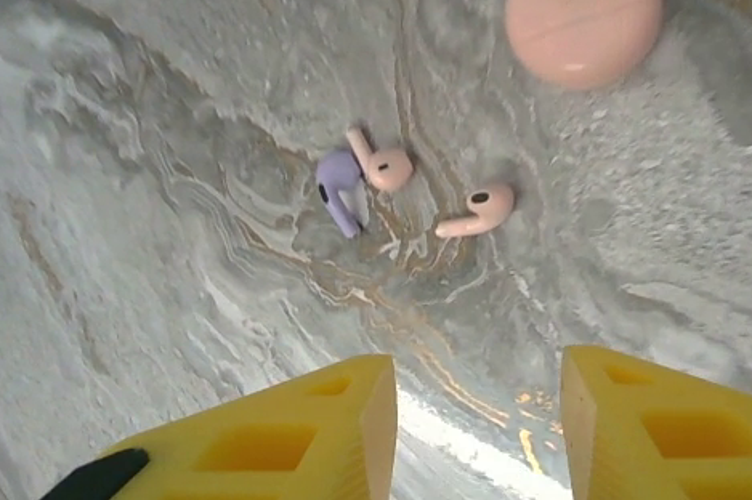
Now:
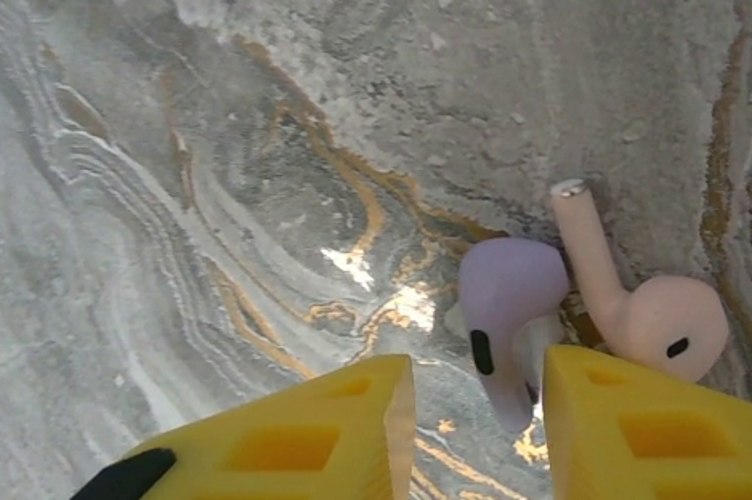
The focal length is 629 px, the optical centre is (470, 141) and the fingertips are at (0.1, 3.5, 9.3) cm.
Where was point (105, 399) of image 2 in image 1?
[196, 308]
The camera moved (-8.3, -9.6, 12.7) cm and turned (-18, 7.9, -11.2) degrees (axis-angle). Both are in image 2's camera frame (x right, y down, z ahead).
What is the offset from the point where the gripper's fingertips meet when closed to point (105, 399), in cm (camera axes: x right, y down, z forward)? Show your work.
In image 1: (196, 308)
Lens distortion: small
With the camera's turn undone = (196, 308) rotated by (18, -7.9, 11.2) degrees = (83, 44)
Parallax in y = 44 - 399 = -355 px
Pixels from centre = 44 - 141 = -97 px
Depth = (focal length * move down - pixels from centre * move ahead) / parallax = (629 * (-9.6) - (-97) * 12.7) / (-355) = (-6038.4 - (-1231.9)) / (-355) = -4806.5 / (-355) = 13.5 cm
Right of the camera ≈ -8.0 cm
Down from the camera ≈ 5.6 cm
From the fingertips = (right, down, depth) - fingertips = (-8.0, 5.6, 13.5) - (0.1, 3.5, 9.3) = (-8.1, 2.1, 4.2) cm
Between the fingers? no
